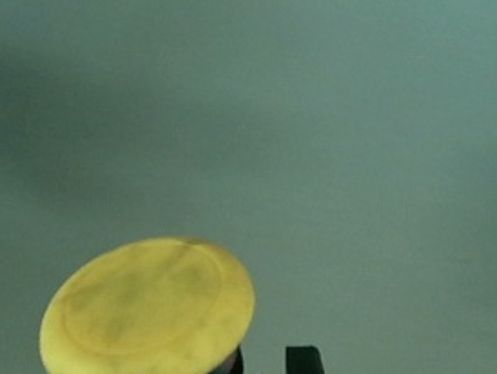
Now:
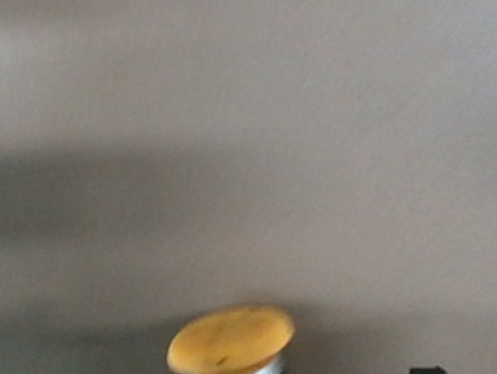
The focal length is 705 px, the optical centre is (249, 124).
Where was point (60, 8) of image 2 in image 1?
out of view
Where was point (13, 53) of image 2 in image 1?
out of view
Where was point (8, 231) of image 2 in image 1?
out of view
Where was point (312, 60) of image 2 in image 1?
out of view
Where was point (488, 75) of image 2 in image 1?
out of view
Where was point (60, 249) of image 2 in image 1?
out of view
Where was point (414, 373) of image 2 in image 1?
on the gripper
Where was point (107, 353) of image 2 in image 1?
out of view
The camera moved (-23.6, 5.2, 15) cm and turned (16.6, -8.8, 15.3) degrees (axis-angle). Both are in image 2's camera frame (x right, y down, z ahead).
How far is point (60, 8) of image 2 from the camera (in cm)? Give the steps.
Same point in image 1: out of view, so can't triangulate
Depth: about 23.6 cm
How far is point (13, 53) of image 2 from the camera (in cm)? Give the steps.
Same point in image 1: out of view, so can't triangulate
Depth: about 24.0 cm
